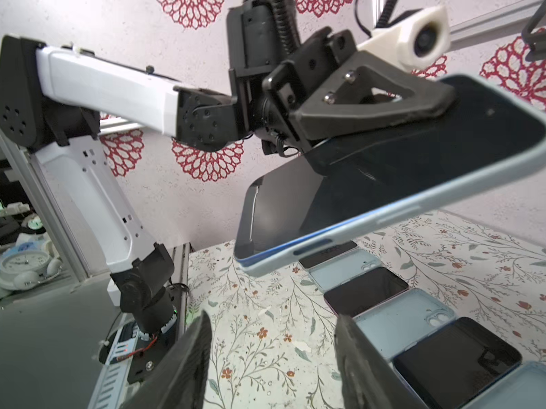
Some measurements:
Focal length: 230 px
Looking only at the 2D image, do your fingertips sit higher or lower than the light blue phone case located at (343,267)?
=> lower
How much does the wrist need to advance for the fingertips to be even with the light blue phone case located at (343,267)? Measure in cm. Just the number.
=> 33.0
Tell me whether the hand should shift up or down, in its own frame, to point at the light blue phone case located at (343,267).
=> down
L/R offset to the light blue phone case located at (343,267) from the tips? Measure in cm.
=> right by 15.1
